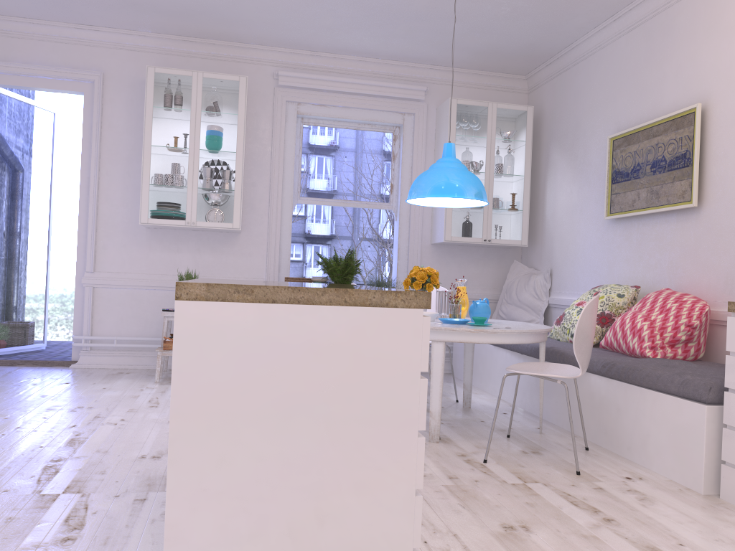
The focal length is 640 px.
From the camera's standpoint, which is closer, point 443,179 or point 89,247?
point 443,179

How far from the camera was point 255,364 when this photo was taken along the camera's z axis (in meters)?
1.60

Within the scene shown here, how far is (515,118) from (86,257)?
403 cm

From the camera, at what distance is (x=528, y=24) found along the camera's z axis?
198 inches

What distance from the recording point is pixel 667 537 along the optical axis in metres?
2.26

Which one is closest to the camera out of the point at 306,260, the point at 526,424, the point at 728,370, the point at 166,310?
the point at 728,370

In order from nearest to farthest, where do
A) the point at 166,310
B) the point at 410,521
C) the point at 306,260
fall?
1. the point at 410,521
2. the point at 166,310
3. the point at 306,260

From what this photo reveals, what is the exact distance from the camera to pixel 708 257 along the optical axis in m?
3.81

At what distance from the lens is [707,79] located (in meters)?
3.89

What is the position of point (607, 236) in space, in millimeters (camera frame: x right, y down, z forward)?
(1835, -299, 4864)

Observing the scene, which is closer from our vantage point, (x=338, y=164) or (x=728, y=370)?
(x=728, y=370)

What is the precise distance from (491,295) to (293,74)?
279 centimetres

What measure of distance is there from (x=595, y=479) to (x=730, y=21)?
9.10 feet

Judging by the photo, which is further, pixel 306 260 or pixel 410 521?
pixel 306 260

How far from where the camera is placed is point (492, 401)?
474 cm

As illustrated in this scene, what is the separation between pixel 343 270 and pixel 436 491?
2.92 meters

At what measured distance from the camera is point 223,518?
5.19 feet

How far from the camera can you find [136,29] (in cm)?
549

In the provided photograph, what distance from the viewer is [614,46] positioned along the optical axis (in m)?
4.89

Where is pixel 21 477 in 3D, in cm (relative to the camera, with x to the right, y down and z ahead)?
(-141, 82, 259)

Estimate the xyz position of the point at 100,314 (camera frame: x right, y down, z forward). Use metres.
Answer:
(-2.32, 0.34, 5.54)

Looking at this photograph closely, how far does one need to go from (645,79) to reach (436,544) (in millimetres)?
3713

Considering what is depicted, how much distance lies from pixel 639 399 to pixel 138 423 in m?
2.69
